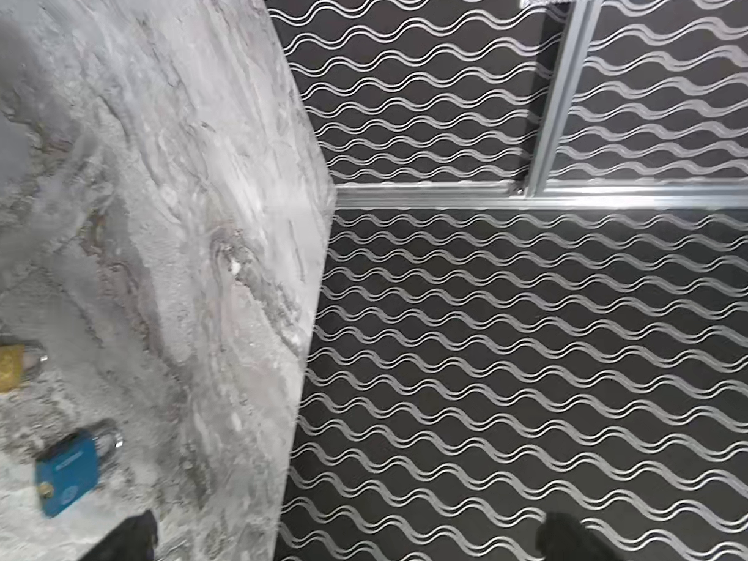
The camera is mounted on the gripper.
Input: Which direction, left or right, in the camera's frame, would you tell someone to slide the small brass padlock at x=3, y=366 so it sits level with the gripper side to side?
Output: Right.
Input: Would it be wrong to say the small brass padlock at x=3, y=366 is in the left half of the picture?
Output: No.
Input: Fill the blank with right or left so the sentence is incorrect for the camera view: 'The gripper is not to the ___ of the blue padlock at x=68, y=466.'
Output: Right.
